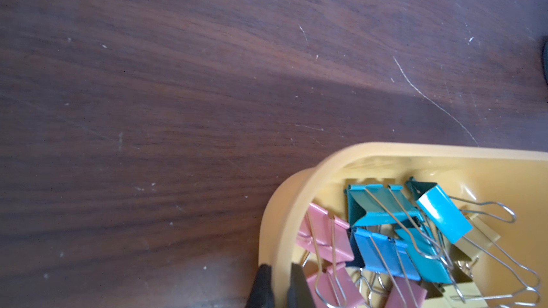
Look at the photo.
How far is it from the fingertips to the pink clip located at (323, 223)?
A. 41 mm
B. 60 mm

B

